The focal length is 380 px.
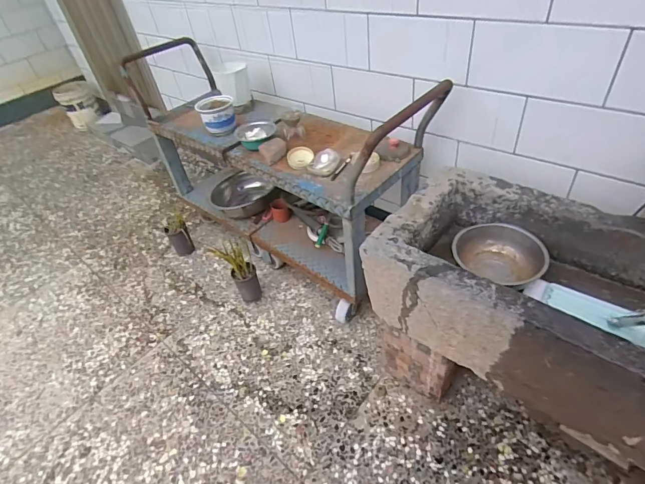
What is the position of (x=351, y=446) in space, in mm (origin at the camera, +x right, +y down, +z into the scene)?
(101, 716, 1336)

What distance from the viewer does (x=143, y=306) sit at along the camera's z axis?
6.358 feet

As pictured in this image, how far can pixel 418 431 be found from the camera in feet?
4.386

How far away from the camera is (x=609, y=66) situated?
3.247 feet

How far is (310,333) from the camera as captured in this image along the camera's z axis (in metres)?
1.687

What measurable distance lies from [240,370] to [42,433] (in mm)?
779

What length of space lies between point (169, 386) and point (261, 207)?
0.923m

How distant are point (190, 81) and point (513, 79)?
2.158m

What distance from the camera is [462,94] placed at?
1.284 m

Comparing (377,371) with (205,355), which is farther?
(205,355)

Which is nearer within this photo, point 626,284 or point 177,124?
point 626,284

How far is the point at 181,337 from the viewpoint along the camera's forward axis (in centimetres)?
176.2

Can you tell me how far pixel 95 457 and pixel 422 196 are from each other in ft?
4.876

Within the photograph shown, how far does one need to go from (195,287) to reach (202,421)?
2.379 feet

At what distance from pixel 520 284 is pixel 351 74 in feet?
3.384

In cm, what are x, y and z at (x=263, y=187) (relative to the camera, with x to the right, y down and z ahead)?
(-33.0, -30.2, 211.9)

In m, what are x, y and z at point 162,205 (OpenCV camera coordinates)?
(-1.084, -0.246, 2.580)

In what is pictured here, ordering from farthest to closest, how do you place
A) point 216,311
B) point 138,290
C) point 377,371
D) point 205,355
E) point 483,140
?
point 138,290, point 216,311, point 205,355, point 377,371, point 483,140

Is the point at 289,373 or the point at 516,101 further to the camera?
the point at 289,373

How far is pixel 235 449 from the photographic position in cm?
136.7

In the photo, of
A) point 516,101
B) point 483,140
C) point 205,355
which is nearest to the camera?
point 516,101

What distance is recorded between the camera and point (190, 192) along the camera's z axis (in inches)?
88.22

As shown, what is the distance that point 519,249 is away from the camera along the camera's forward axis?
1.146 metres
